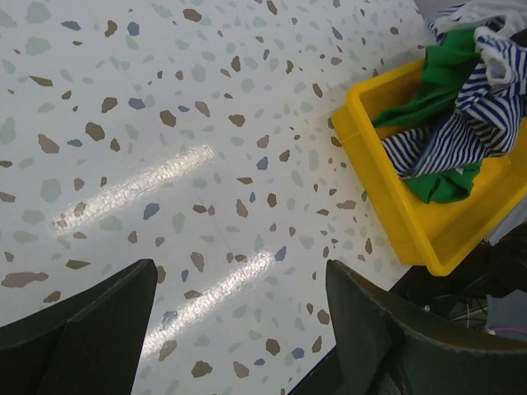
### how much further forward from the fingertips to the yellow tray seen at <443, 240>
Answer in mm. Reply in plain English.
Still 198 mm.

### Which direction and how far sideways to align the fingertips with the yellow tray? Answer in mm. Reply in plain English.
It's 262 mm right.

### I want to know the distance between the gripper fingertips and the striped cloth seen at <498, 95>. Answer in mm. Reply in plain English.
Around 380 mm, I'd say.

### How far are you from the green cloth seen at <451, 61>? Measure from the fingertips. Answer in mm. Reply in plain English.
Approximately 390 mm.

